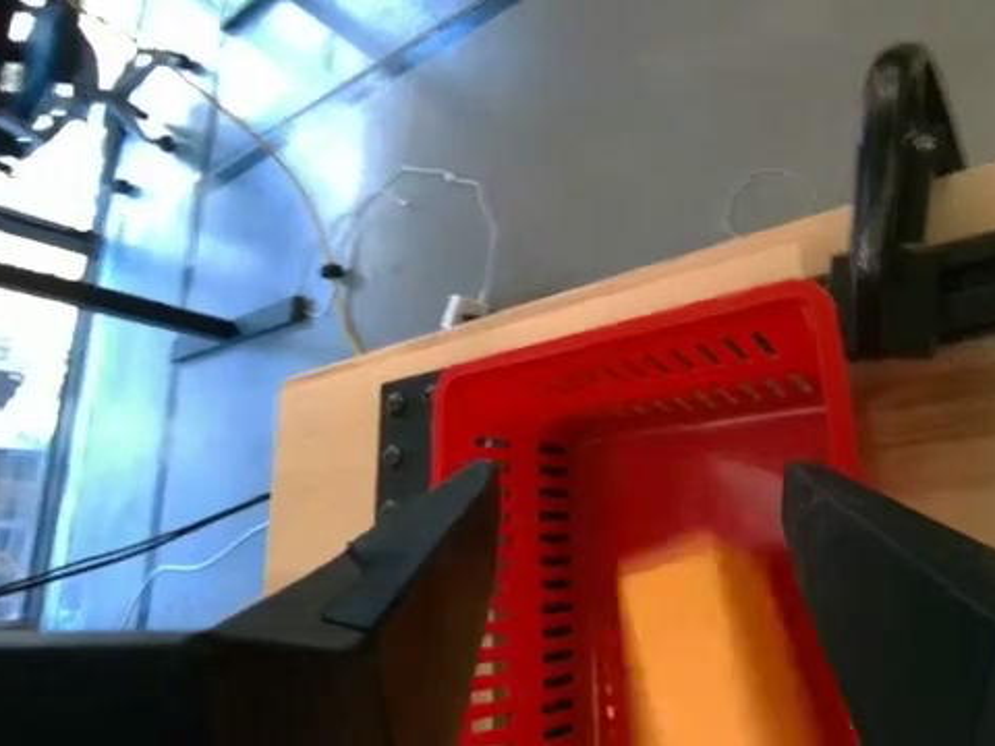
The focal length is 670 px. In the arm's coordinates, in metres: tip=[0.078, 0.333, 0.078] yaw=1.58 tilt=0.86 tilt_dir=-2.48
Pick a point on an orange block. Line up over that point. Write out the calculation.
Orange block: at (705, 633)
Where the gripper would land: (817, 529)
Gap right in the picture: about -0.025 m
Gap up in the picture: about -0.026 m
Picture right, in the arm's axes = (cos(yaw), sin(yaw)) = (cos(1.58), sin(1.58)) = (-0.009, 1.000)
Picture up, in the arm's axes = (-sin(yaw), cos(yaw)) = (-1.000, -0.009)
Move = gap right * picture right + gap up * picture up = -0.025 * (-0.009, 1.000) + (-0.026) * (-1.000, -0.009) = (0.026, -0.025) m
Goal = tip + move = (0.078, 0.333) + (0.026, -0.025) = (0.104, 0.308) m
Distance to move = sqrt(0.026^2 + (-0.025)^2) = 0.036 m
Lined up to begin with (within 0.02 m)? 0.036 >= 0.02, so no
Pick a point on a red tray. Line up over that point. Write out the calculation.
Red tray: at (544, 415)
Where the gripper would land: (817, 529)
Gap right in the picture: about -0.069 m
Gap up in the picture: about 0.035 m
Picture right, in the arm's axes = (cos(yaw), sin(yaw)) = (cos(1.58), sin(1.58)) = (-0.009, 1.000)
Picture up, in the arm's axes = (-sin(yaw), cos(yaw)) = (-1.000, -0.009)
Move = gap right * picture right + gap up * picture up = -0.069 * (-0.009, 1.000) + 0.035 * (-1.000, -0.009) = (-0.034, -0.069) m
Goal = tip + move = (0.078, 0.333) + (-0.034, -0.069) = (0.044, 0.264) m
Distance to move = sqrt((-0.034)^2 + (-0.069)^2) = 0.077 m
Lined up to begin with (within 0.02 m)? 0.077 >= 0.02, so no
